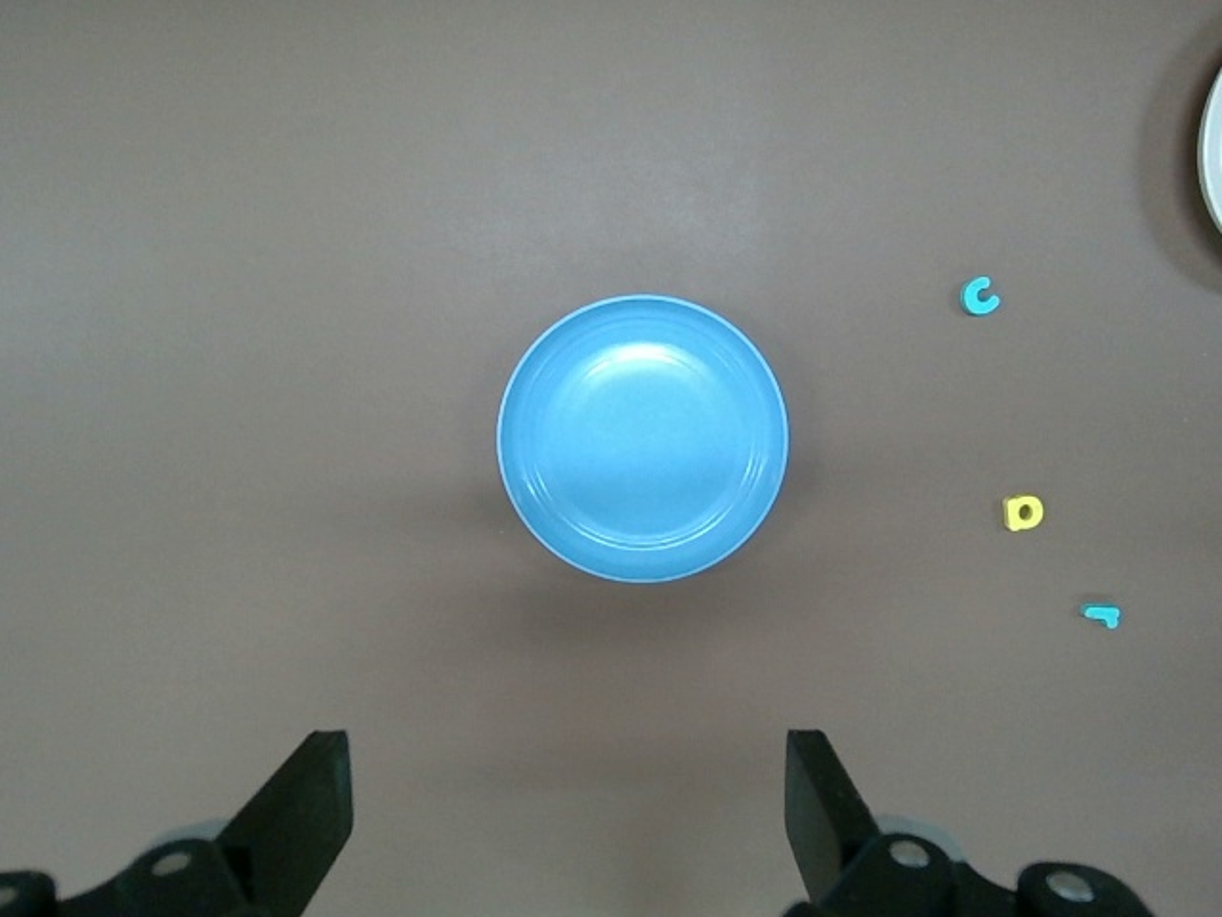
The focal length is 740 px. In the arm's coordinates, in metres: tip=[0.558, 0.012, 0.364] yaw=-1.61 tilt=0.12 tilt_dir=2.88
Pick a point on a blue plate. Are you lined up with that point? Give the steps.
Blue plate: at (642, 430)
Going straight down, the gripper lands at: (615, 449)
Offset right in the image ≈ 0.019 m
Offset up in the image ≈ 0.013 m
Image right, in the arm's axes = (cos(yaw), sin(yaw)) = (cos(-1.61), sin(-1.61)) = (-0.039, -0.999)
Image up, in the arm's axes = (-sin(yaw), cos(yaw)) = (0.999, -0.039)
Move = offset right · image right + offset up · image up = 0.019 · (-0.039, -0.999) + 0.013 · (0.999, -0.039) = (0.012, -0.019) m
Goal = tip + move = (0.558, 0.012) + (0.012, -0.019) = (0.570, -0.007) m
Length of the move = √(0.012² + (-0.019)²) = 0.022 m
Lined up (within 0.02 m)? 0.022 ≥ 0.02, so no
